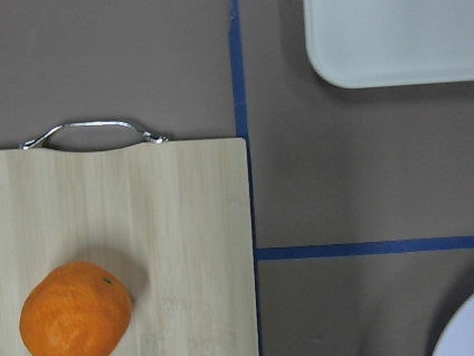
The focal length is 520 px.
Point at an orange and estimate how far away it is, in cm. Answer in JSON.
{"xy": [76, 311], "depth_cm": 31.7}
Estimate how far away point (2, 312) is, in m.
0.375
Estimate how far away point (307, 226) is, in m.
0.365
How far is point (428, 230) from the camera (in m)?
0.364
